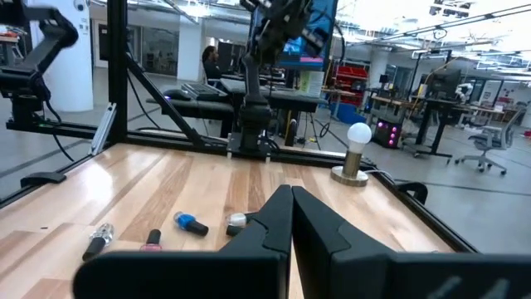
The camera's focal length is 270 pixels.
finger-to-bottles @ x=240, y=220 gap (m): 0.345
